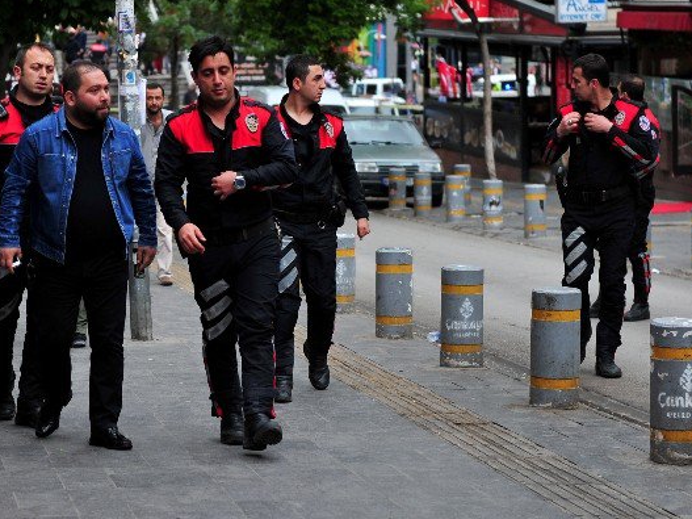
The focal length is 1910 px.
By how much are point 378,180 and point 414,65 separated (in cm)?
4351

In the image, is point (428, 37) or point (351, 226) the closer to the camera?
point (351, 226)

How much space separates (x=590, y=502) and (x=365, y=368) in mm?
4358

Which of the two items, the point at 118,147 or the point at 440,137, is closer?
the point at 118,147

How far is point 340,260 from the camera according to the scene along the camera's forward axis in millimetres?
16185

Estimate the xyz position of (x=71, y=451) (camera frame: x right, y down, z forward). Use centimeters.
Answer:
(-130, 91, 906)

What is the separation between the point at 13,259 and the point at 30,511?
172 centimetres

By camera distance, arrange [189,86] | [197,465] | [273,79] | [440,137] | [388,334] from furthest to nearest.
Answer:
1. [189,86]
2. [273,79]
3. [440,137]
4. [388,334]
5. [197,465]

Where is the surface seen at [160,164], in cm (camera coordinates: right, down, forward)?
(-89, -45, 913)

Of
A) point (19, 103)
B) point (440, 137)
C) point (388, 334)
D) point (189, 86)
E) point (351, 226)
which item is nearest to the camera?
point (19, 103)

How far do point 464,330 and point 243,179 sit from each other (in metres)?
3.73

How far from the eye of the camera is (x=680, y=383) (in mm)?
8810

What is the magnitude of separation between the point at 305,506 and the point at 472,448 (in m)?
1.71

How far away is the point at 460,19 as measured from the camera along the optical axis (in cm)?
4093

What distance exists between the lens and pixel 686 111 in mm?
31558

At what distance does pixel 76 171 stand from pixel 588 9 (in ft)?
74.6

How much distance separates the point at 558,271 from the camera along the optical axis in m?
20.4

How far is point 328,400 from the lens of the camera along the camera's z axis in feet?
35.6

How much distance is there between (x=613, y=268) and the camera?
11563 millimetres

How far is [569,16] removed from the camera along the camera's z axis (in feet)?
101

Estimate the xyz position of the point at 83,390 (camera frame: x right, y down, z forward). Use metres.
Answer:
(-1.52, 0.76, 10.99)

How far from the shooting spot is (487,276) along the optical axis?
1967 cm

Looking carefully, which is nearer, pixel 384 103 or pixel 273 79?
pixel 384 103
